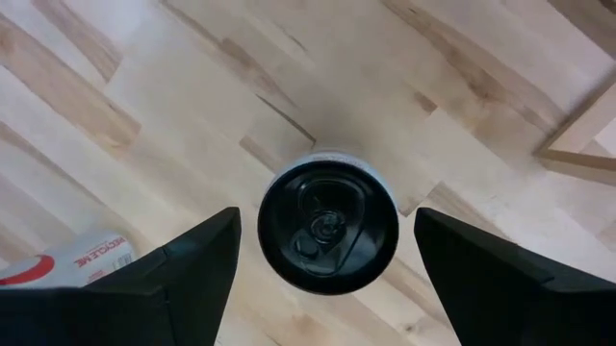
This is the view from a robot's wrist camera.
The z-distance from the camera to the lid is 5 inches.
